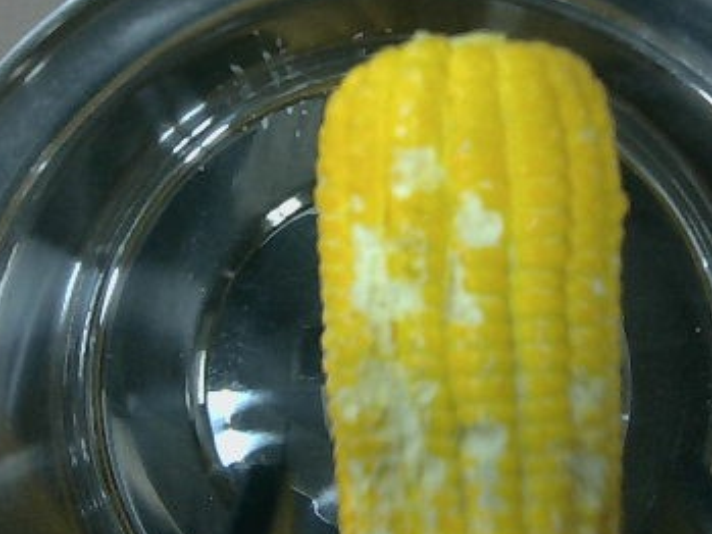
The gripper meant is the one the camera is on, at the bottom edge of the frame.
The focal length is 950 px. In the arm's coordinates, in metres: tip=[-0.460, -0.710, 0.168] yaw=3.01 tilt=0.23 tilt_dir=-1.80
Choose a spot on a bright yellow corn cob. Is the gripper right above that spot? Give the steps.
Bright yellow corn cob: at (474, 355)
Spot straight below the gripper: (470, 510)
Gap right in the picture ≈ 0.002 m
Gap up in the picture ≈ 0.025 m
Picture right, in the arm's axes = (cos(yaw), sin(yaw)) = (cos(3.01), sin(3.01)) = (-0.991, 0.131)
Picture up, in the arm's axes = (-sin(yaw), cos(yaw)) = (-0.131, -0.991)
Move = gap right × picture right + gap up × picture up = 0.002 × (-0.991, 0.131) + 0.025 × (-0.131, -0.991) = (-0.005, -0.025) m
New position = tip + move = (-0.460, -0.710) + (-0.005, -0.025) = (-0.465, -0.735) m
Length of the move = √((-0.005)² + (-0.025)²) = 0.025 m
Lined up (within 0.02 m)? 0.025 ≥ 0.02, so no
